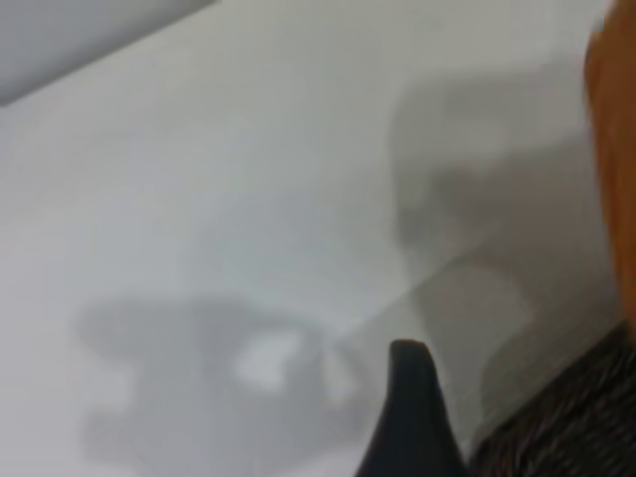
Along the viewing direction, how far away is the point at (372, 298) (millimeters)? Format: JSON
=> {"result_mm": 377}
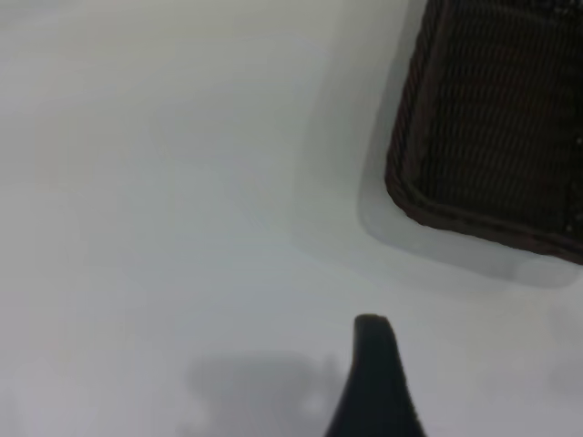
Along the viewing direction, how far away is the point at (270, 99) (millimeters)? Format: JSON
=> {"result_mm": 531}
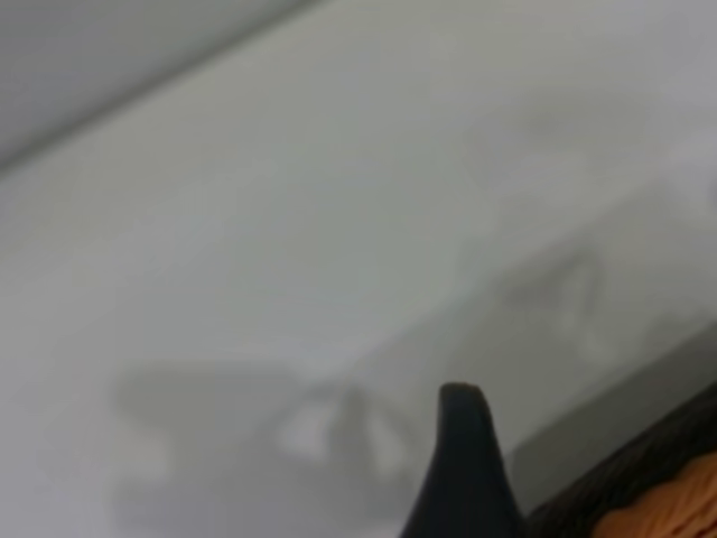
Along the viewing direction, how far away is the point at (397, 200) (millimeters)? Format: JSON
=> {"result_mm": 416}
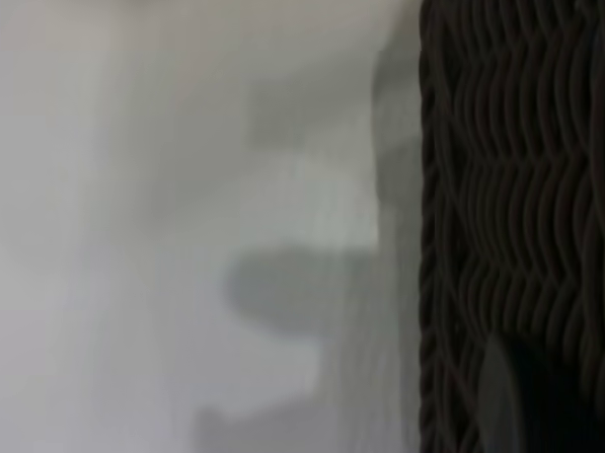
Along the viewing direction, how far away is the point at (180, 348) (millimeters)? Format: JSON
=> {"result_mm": 237}
